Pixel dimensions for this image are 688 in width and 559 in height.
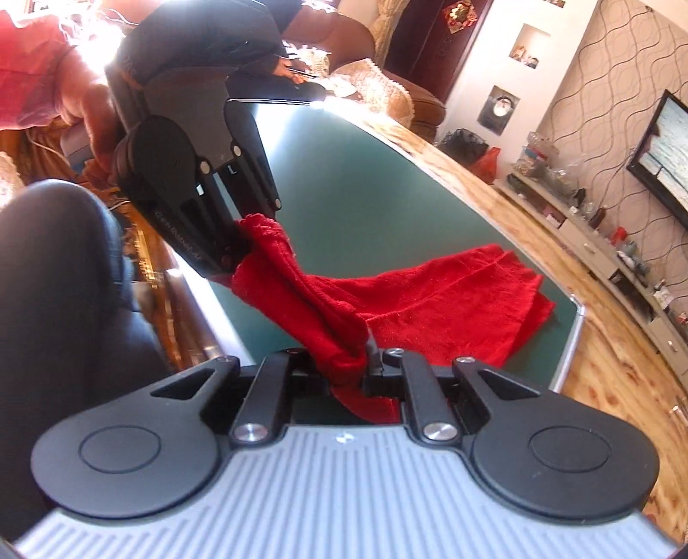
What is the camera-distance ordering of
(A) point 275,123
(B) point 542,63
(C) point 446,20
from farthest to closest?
(C) point 446,20, (B) point 542,63, (A) point 275,123

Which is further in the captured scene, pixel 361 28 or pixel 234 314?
pixel 361 28

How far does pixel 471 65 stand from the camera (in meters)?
2.159

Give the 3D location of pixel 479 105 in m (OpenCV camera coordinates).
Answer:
(1.068, -1.332, 2.204)

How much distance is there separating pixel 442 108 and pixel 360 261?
5.743ft

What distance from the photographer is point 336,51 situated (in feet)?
5.399

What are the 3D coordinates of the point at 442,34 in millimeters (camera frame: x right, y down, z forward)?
(954, -2360, 2492)

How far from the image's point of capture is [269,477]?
0.046 metres

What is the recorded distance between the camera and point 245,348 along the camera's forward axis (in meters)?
0.246

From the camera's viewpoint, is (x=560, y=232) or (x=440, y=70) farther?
(x=440, y=70)

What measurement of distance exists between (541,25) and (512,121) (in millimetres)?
916

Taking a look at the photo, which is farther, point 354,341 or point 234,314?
point 234,314

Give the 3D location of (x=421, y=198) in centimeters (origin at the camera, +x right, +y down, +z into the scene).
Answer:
(13.9, -13.5, 58.7)

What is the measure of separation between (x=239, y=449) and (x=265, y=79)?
3.561 ft

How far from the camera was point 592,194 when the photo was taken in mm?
1747

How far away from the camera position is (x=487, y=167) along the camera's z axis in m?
2.116

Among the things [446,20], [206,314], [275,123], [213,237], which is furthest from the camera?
[446,20]

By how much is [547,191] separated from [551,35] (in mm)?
1287

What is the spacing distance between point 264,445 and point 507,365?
357 mm

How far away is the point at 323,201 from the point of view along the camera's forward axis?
45.7 cm

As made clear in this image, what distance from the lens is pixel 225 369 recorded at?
8.1cm

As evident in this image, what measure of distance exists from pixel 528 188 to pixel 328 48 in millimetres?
1604

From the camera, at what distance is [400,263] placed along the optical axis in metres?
0.405
